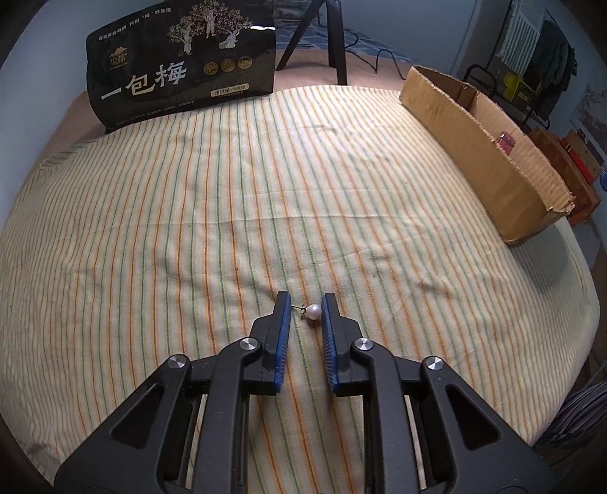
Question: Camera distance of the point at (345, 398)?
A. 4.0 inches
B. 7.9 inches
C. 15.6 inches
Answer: A. 4.0 inches

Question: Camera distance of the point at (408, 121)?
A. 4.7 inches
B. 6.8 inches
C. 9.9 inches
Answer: C. 9.9 inches

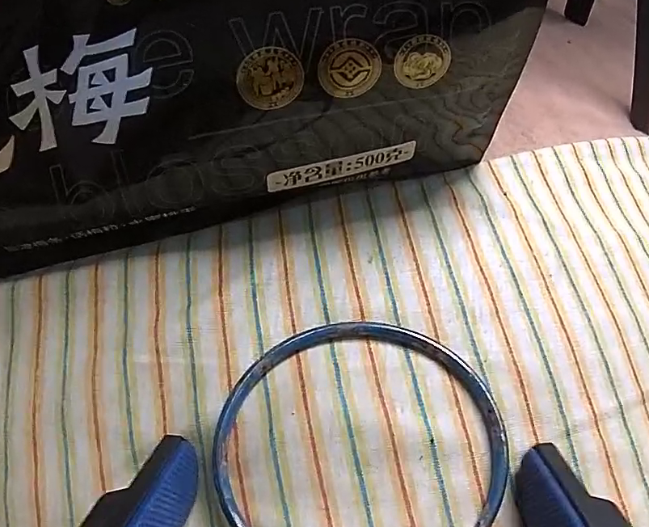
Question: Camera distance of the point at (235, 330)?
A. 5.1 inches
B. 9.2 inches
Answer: A. 5.1 inches

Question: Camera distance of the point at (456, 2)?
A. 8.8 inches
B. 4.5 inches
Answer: B. 4.5 inches

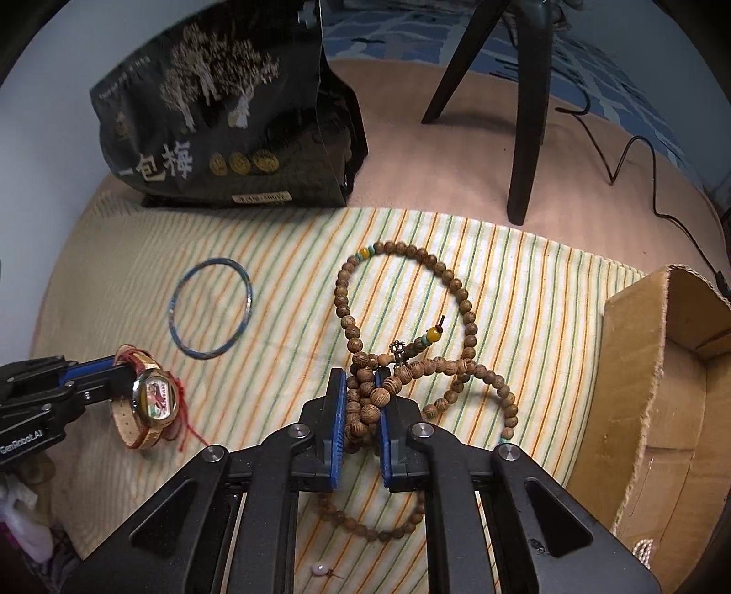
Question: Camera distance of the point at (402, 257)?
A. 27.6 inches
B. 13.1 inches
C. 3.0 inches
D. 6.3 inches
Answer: D. 6.3 inches

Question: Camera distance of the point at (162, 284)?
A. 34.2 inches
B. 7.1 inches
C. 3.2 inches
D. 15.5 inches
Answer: B. 7.1 inches

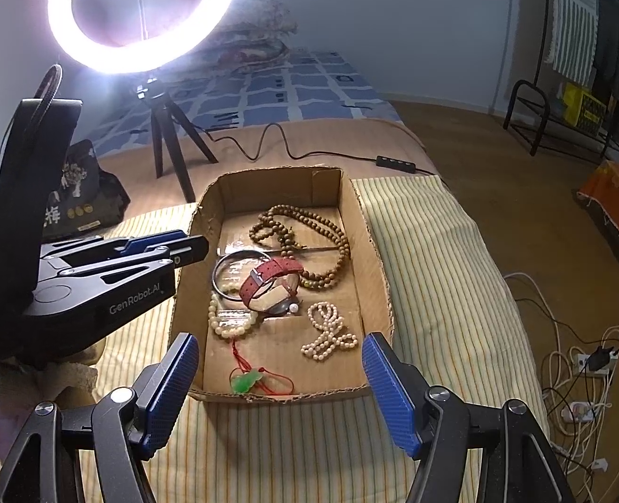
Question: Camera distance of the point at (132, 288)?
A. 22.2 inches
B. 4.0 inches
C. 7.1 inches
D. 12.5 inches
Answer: B. 4.0 inches

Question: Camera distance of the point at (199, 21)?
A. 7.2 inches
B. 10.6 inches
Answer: B. 10.6 inches

